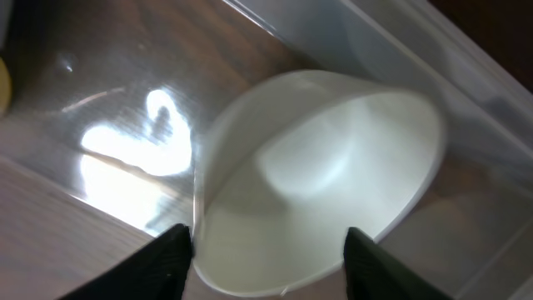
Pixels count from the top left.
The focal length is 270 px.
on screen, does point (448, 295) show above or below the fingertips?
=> below
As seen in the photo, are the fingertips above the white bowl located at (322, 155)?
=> no
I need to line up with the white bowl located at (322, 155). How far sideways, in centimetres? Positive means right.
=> 3.6
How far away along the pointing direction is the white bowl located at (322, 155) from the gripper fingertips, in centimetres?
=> 8.1
